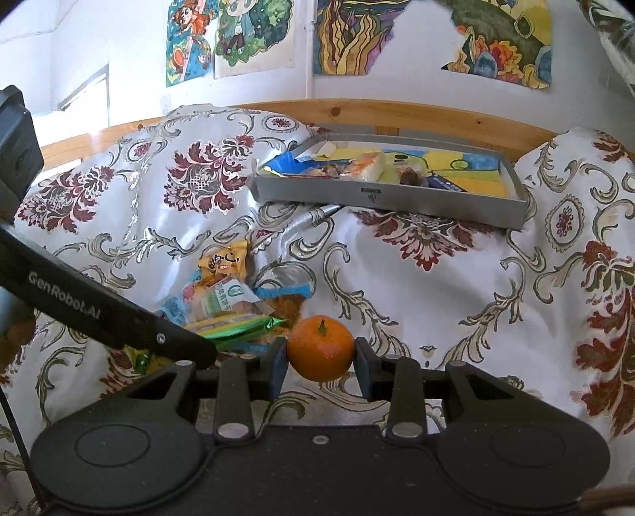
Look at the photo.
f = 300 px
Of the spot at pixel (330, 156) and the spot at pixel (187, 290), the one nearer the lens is the spot at pixel (187, 290).
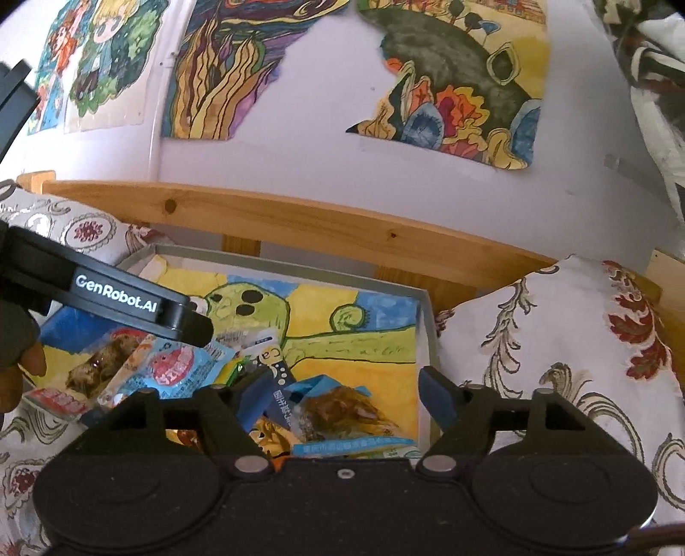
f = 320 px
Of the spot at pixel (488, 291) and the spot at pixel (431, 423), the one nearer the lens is the spot at pixel (431, 423).
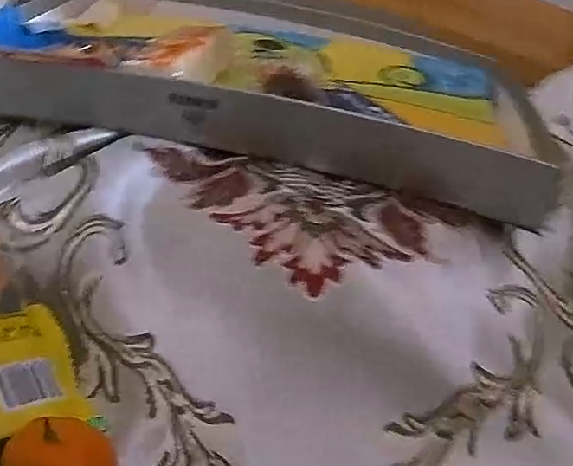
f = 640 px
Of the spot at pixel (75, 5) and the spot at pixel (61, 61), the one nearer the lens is the spot at pixel (61, 61).
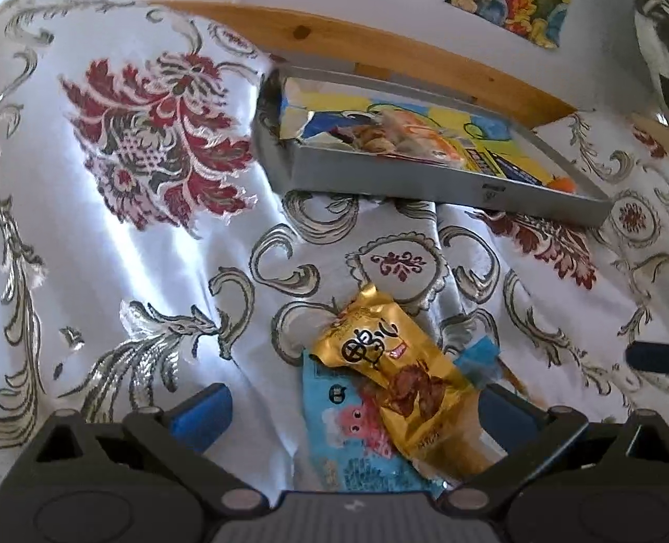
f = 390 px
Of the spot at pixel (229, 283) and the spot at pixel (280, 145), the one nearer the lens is the spot at pixel (229, 283).
